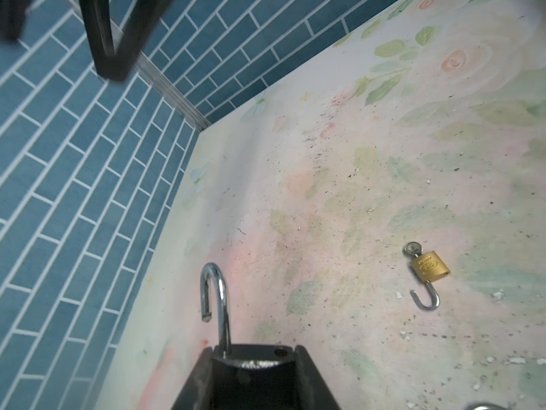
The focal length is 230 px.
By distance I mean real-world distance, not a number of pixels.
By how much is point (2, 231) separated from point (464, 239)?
65.9 centimetres

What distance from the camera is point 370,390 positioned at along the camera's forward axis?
18.8 cm

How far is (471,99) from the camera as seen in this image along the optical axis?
0.272 meters

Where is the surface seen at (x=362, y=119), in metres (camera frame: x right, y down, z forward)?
(0.125, -0.111, 0.350)

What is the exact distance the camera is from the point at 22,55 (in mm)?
441

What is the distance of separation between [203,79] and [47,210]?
492 millimetres

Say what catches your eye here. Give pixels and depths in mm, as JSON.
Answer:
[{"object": "brass padlock", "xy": [429, 271], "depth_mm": 203}]

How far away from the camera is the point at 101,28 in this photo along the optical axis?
0.127m

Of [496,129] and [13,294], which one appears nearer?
[496,129]

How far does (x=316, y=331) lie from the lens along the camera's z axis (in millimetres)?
236

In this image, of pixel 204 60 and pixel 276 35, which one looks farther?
pixel 204 60

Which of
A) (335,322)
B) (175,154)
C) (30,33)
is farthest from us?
(175,154)

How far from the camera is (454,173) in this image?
24.2cm

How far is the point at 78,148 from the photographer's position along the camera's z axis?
483mm

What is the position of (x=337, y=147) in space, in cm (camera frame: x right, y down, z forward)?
(9.2, -7.6, 35.3)

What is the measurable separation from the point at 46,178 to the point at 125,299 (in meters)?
0.289

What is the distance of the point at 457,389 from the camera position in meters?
0.165

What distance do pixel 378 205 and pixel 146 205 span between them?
552mm
